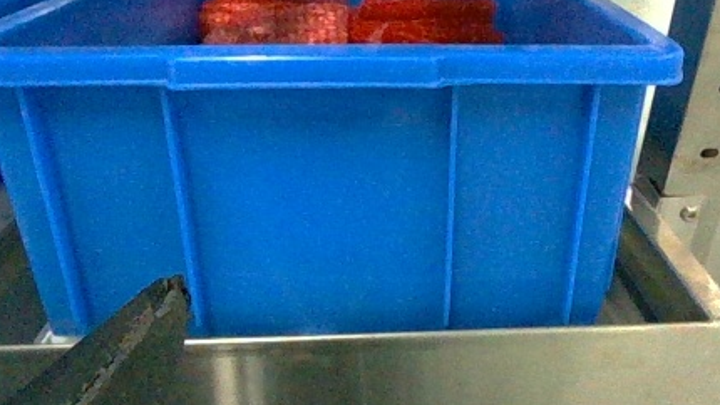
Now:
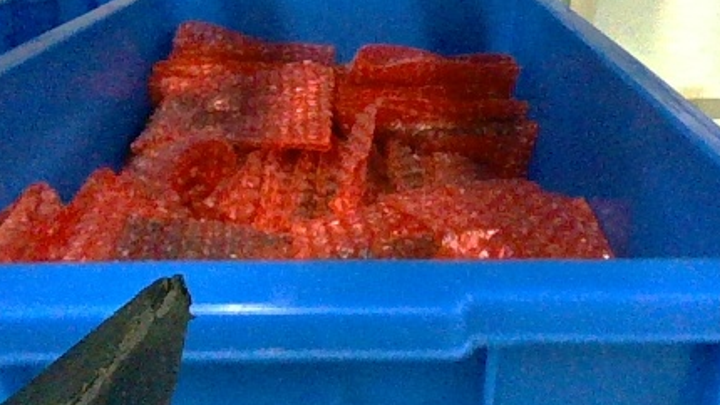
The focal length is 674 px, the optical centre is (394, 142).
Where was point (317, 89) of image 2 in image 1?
[335, 18]
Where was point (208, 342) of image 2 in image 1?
[295, 78]
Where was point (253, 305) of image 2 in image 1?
[320, 58]
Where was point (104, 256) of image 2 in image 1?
hidden
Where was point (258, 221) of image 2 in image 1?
hidden
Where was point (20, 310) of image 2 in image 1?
[191, 59]
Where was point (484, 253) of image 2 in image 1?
hidden
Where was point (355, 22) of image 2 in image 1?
out of view
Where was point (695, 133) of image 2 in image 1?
[599, 7]
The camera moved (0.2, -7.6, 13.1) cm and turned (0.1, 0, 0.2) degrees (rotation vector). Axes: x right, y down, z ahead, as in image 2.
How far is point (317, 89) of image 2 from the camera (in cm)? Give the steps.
In image 1: (335, 18)
Lens distortion: small
With the camera's turn undone = (335, 18) rotated by (-0.1, 0, -0.2) degrees = (335, 19)
Shift in y = 19 - 89 = -70 px
Pixels from centre = 19 - 142 = -123 px
Depth = (focal length * move down - pixels from centre * move ahead) / shift = (674 * (-7.6) - (-123) * 13.1) / (-70) = (-5122.4 - (-1611.3)) / (-70) = -3511.1 / (-70) = 50.2 cm
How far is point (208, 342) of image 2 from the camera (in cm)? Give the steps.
In image 1: (295, 78)
Lens distortion: small
With the camera's turn undone = (295, 78) rotated by (-0.1, 0, -0.2) degrees = (295, 80)
Shift in y = 80 - 342 = -262 px
Pixels from centre = 80 - 142 = -62 px
Depth = (focal length * move down - pixels from centre * move ahead) / shift = (674 * (-7.6) - (-62) * 13.1) / (-262) = (-5122.4 - (-812.2)) / (-262) = -4310.2 / (-262) = 16.5 cm
